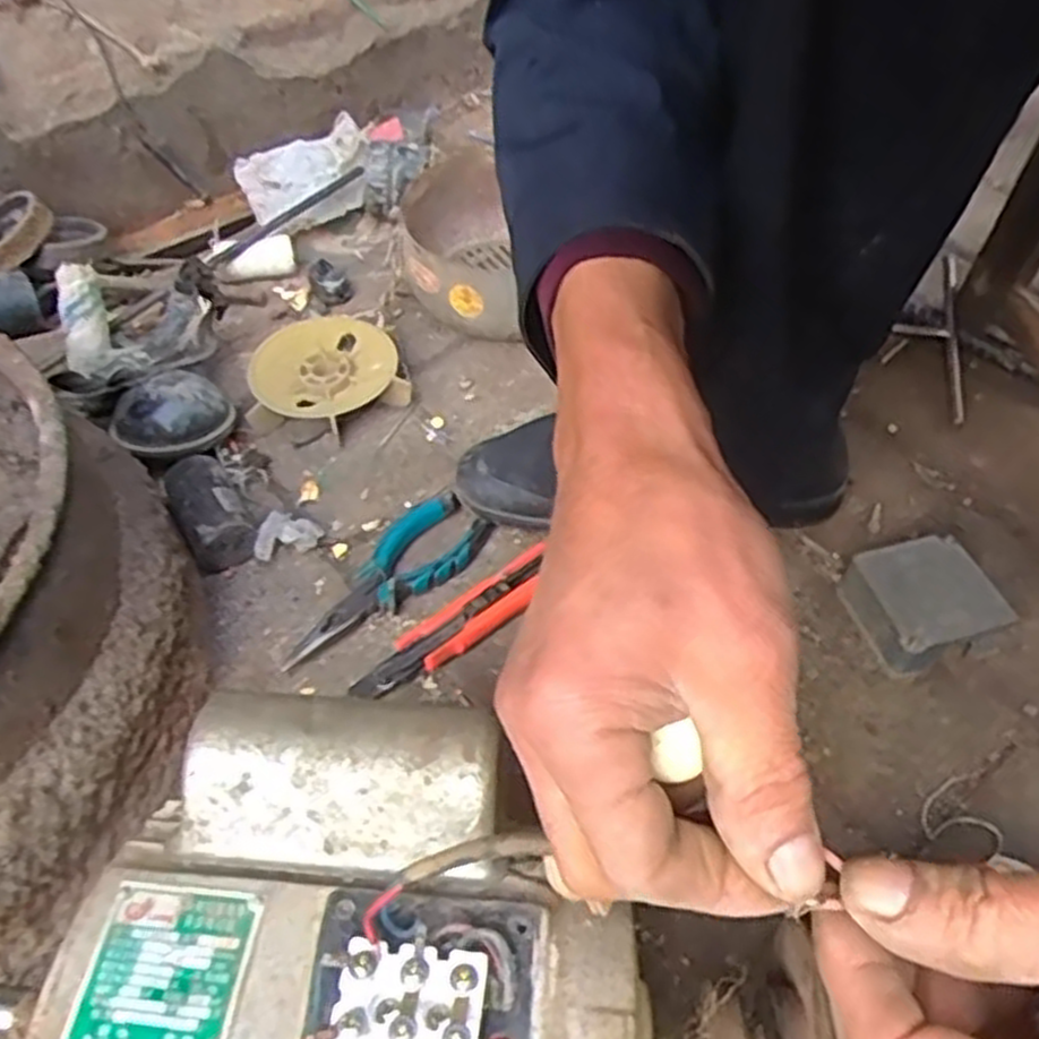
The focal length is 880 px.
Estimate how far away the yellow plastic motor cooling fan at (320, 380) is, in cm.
68.3
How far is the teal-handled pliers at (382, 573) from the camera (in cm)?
56.9
